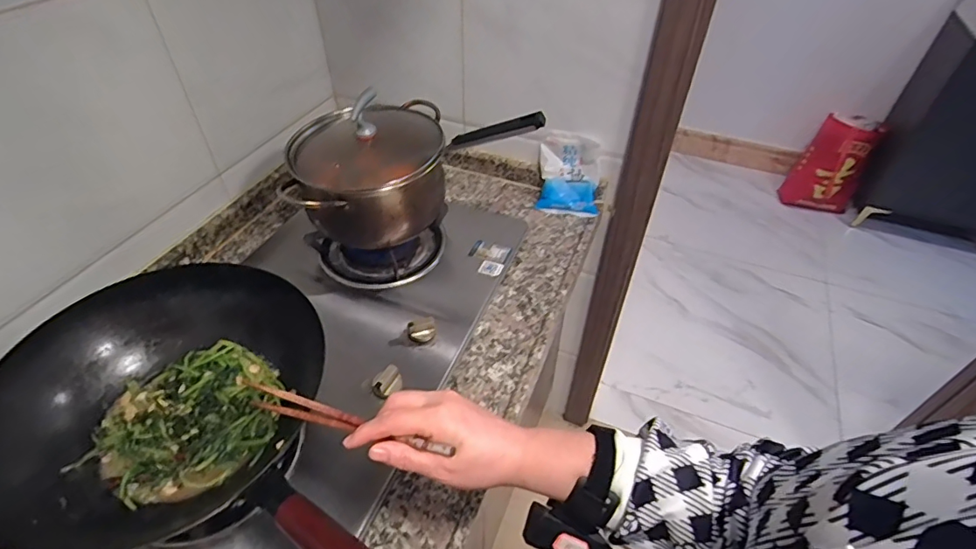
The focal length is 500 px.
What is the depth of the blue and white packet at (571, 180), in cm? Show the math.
Edge pixels: (567, 133), (567, 214)
Physical size ≈ 15.2 cm
Apparent size = 214 - 133 = 81 px
Distance = focal length × physical size / apparent size = 500 × 15.2 / 81 = 93.8 cm
